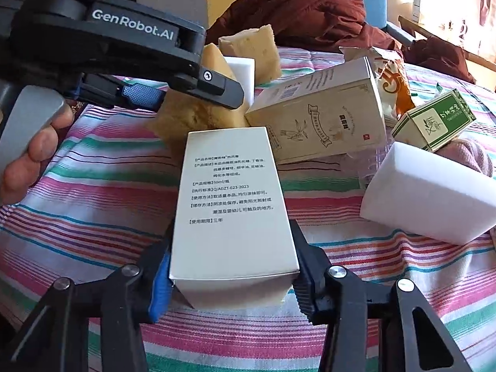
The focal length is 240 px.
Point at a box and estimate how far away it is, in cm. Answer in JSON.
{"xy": [232, 254], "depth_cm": 8.8}
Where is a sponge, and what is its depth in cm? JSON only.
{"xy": [182, 114], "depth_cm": 15.5}
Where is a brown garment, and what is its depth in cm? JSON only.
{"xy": [306, 18], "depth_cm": 34.9}
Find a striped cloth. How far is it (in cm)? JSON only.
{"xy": [104, 199], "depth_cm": 17.8}
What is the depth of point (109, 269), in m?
0.132
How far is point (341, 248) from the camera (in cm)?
13.4
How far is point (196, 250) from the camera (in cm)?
9.0
